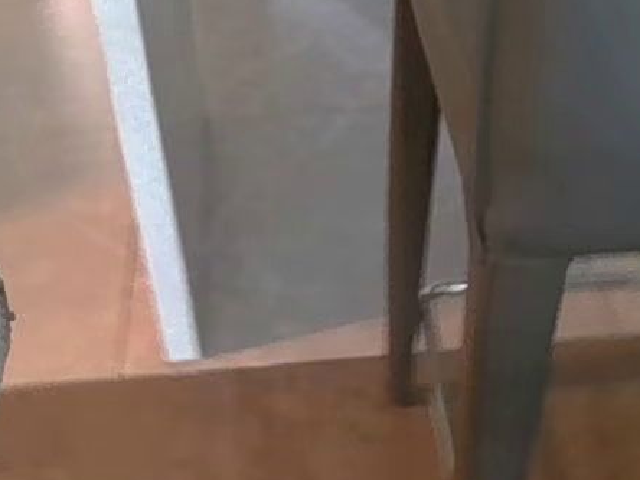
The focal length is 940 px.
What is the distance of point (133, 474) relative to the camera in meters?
0.980

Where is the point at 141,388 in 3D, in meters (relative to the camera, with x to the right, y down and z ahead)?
(-0.207, 0.176, 1.083)

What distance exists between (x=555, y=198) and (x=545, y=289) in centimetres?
5.3

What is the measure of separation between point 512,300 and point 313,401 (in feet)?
2.166

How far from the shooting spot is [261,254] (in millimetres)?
1285

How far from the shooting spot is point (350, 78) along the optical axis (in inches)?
66.04

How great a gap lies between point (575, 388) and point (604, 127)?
743 millimetres

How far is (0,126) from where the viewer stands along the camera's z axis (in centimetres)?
160.9

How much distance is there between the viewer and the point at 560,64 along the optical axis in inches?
13.80

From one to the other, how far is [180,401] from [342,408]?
7.37 inches

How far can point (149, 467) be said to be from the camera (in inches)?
38.99

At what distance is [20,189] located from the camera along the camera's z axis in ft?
4.729

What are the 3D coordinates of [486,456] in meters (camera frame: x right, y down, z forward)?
(0.088, 0.114, 0.485)

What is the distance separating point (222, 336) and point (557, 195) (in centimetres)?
80.9

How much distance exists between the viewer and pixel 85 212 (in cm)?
138.3

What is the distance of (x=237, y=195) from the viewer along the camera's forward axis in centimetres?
139.8

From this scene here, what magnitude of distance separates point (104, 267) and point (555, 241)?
37.88 inches

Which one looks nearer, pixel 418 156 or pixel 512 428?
pixel 512 428

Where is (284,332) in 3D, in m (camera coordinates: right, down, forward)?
(-0.041, 0.117, 1.153)

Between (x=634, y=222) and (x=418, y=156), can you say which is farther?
(x=418, y=156)
